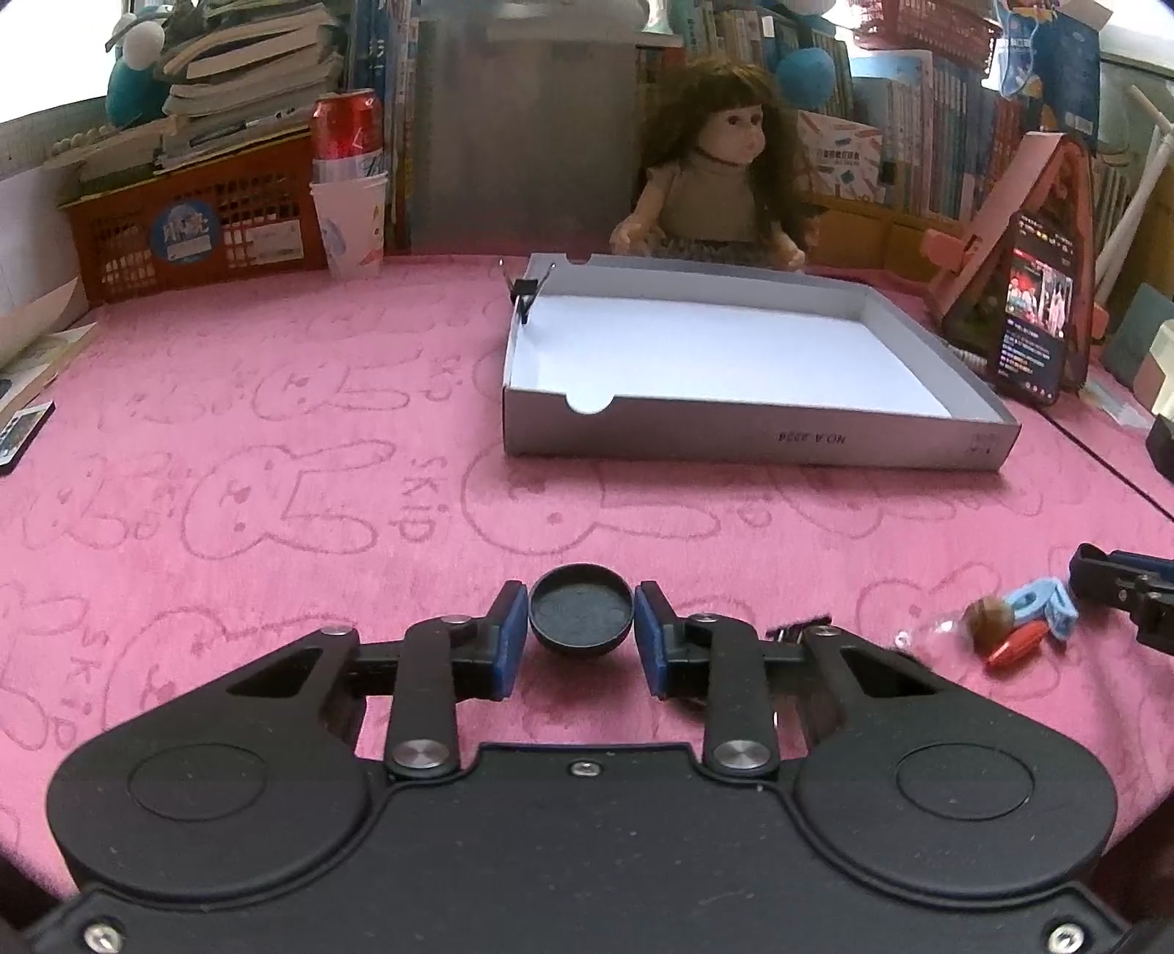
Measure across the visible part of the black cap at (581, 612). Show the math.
Physical span ≈ 3.0 cm
Opposite edges: (581, 563), (581, 657)
Apparent span = 657 - 563 = 94 px
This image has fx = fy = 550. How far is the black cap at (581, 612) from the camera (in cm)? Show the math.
Distance = focal length * physical span / apparent span = 550 * 3.0 / 94 = 17.6 cm
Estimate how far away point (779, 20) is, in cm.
45.7
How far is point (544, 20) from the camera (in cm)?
42.4
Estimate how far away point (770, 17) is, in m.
0.46
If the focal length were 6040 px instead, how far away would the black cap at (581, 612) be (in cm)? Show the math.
Distance = focal length * physical span / apparent span = 6040 * 3.0 / 94 = 192.8 cm
